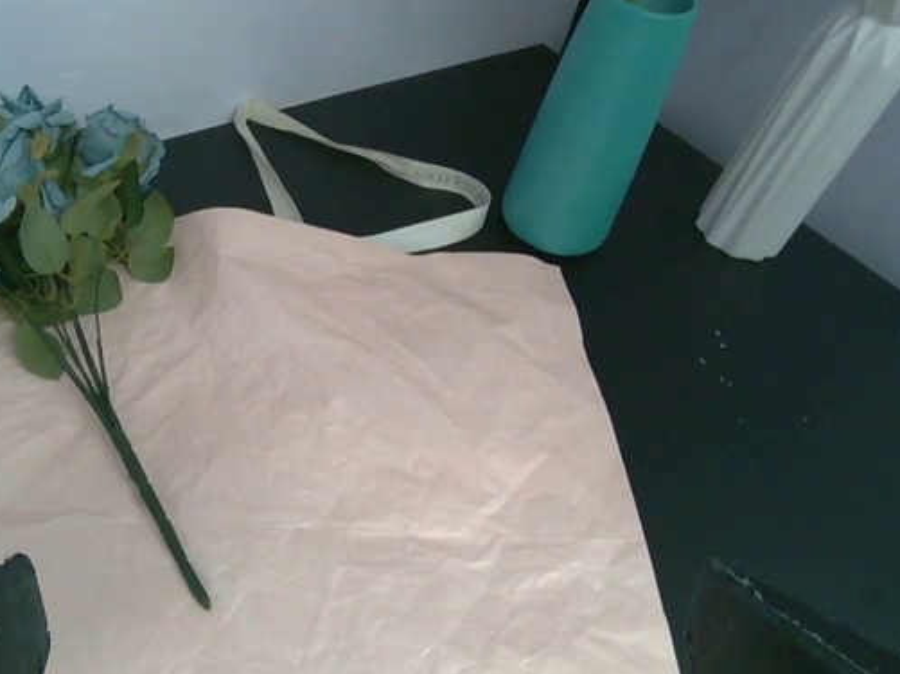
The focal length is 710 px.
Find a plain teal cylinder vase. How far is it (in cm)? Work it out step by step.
Location: (586, 142)
Edges: (549, 90), (652, 134)
Apparent size = √((652 - 549)² + (134 - 90)²) = 112 px
Actual size ≈ 8.6 cm
Depth = focal length · actual size / apparent size = 710 · 8.6 / 112 = 54.5 cm
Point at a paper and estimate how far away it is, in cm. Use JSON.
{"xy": [370, 430], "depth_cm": 47.2}
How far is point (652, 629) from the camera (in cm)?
41.4
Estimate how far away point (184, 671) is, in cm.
37.0
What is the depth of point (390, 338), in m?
0.524
